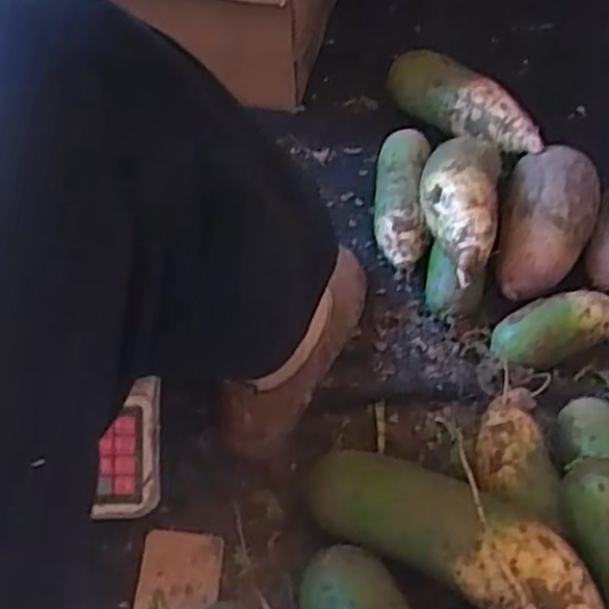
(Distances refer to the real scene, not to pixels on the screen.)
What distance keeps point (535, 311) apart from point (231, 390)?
278mm

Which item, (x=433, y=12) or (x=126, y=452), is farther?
(x=433, y=12)

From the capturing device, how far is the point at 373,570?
542 millimetres

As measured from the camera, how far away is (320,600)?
0.53m

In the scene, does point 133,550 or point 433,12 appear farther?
point 433,12

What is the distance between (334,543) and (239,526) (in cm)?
8.6

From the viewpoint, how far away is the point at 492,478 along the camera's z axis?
23.70 inches

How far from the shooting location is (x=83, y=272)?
11.09 inches

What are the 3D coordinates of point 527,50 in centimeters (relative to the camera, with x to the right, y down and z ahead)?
(28.3, -32.2, 101.6)

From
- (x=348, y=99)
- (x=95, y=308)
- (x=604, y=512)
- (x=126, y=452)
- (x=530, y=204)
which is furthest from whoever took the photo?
(x=348, y=99)

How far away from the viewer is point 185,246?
0.34 m

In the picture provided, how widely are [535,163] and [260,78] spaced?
0.30 m

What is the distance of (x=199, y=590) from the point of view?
60.3 cm

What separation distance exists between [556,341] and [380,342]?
15.6 centimetres

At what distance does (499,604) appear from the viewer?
51.8 centimetres

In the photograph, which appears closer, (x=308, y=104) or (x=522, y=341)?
(x=522, y=341)

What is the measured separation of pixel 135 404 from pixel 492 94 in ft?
1.50

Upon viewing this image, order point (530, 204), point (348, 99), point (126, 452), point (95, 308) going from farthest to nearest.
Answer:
1. point (348, 99)
2. point (530, 204)
3. point (126, 452)
4. point (95, 308)

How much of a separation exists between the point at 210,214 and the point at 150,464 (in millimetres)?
343

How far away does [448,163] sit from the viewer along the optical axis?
71.5 centimetres

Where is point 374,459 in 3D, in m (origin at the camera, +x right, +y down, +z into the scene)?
(0.053, 0.118, 0.601)

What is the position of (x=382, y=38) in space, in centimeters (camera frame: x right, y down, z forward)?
(9.8, -33.2, 100.3)

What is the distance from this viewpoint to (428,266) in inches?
28.85
